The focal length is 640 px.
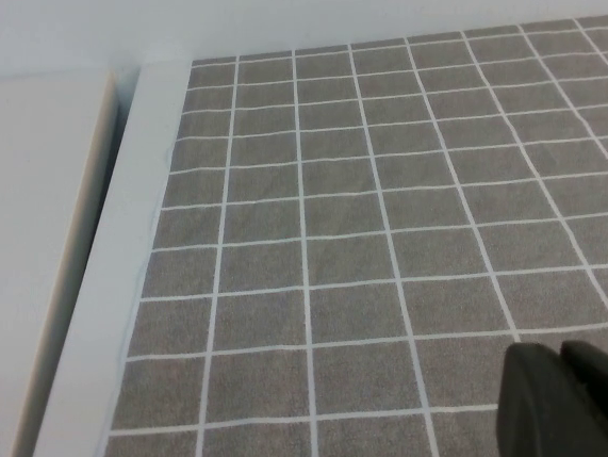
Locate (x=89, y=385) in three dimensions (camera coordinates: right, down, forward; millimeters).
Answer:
(-110, 80, 332)

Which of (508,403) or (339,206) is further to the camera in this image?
(339,206)

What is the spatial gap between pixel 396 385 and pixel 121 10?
0.422m

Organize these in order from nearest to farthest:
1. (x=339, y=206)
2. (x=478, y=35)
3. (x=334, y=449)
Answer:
(x=334, y=449)
(x=339, y=206)
(x=478, y=35)

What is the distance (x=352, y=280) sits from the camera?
0.371m

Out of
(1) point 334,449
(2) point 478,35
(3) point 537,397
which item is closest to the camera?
(3) point 537,397

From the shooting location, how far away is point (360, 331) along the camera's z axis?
0.342 meters

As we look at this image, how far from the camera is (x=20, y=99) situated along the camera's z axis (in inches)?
22.50

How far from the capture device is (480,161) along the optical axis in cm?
44.9

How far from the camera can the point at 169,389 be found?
325mm

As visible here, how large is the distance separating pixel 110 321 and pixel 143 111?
23.4 cm

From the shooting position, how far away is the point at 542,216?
401 millimetres

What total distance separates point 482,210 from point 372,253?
0.080 m

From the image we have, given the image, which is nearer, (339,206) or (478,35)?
(339,206)

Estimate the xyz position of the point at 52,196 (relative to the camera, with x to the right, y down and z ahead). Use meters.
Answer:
(-0.178, -0.023, 0.457)

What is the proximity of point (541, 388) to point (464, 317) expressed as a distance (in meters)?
0.258

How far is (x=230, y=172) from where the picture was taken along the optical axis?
1.521 feet

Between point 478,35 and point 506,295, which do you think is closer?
point 506,295

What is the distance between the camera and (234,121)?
20.33 inches

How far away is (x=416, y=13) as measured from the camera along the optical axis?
1.953 feet

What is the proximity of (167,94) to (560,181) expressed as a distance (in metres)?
0.328

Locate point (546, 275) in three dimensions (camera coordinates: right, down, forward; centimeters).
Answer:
(13.6, 2.6, 36.3)

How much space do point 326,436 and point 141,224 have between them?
0.660ft
